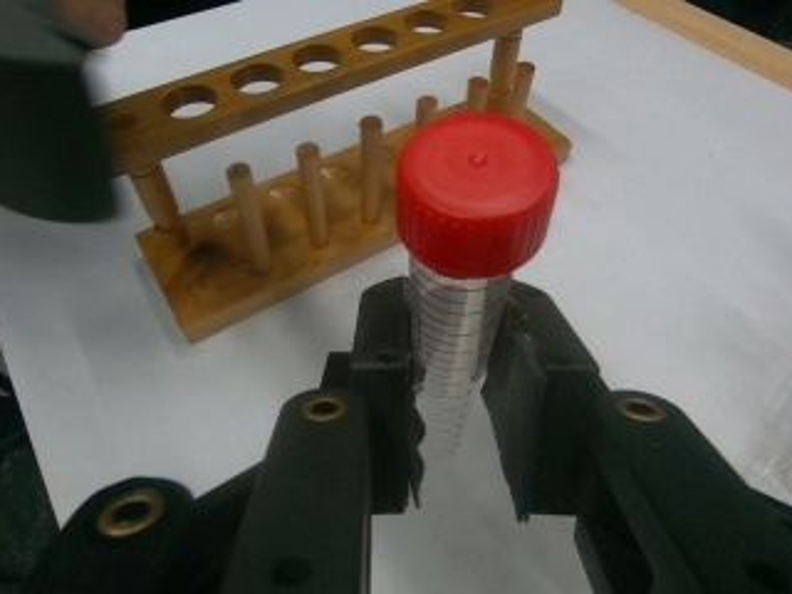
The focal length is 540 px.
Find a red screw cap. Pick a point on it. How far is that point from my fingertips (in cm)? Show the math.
Where the fingertips would meet: at (440, 328), depth ≈ 11.2 cm
Red screw cap: at (476, 179), depth ≈ 5.4 cm
Forward = object depth − fingertip depth = 5.4 − 11.2 = -5.8 cm
Right of the fingertips ≈ -0.1 cm
Down from the fingertips ≈ -1.8 cm
Distance = √(forward² + right² + down²) = √((-5.8)² + (-0.1)² + (-1.8)²) = 6.1 cm
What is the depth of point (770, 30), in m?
1.39
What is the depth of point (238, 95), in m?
0.22
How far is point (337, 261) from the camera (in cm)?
26.5
